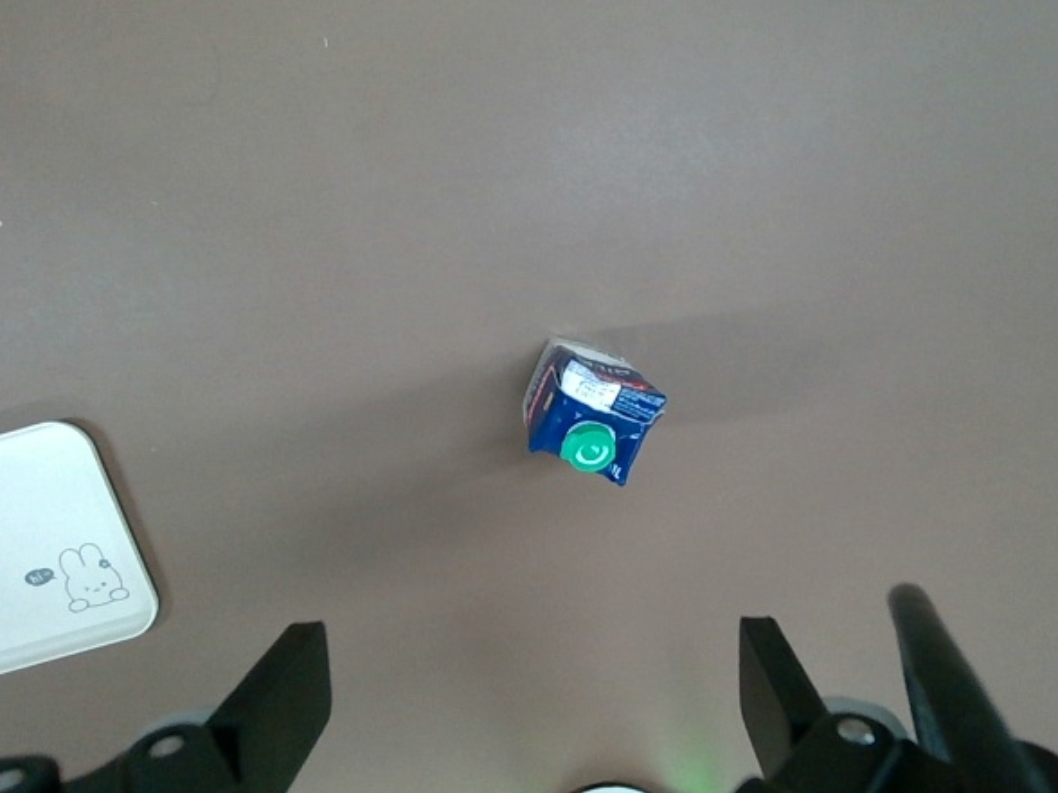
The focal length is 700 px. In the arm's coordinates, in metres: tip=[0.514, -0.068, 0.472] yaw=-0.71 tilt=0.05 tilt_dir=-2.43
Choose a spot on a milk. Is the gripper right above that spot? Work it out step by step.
Milk: pixel (594, 418)
Spot straight below the gripper: (561, 397)
Offset right in the image ≈ 0.020 m
Offset up in the image ≈ -0.014 m
Image right, in the arm's axes = (cos(yaw), sin(yaw)) = (cos(-0.71), sin(-0.71)) = (0.758, -0.652)
Image up, in the arm's axes = (-sin(yaw), cos(yaw)) = (0.652, 0.758)
Move = offset right * image right + offset up * image up = 0.020 * (0.758, -0.652) + (-0.014) * (0.652, 0.758) = (0.006, -0.024) m
New position = tip + move = (0.514, -0.068) + (0.006, -0.024) = (0.520, -0.092) m
Distance to move = sqrt(0.006^2 + (-0.024)^2) = 0.025 m
Lined up (within 0.02 m)? 0.025 >= 0.02, so no
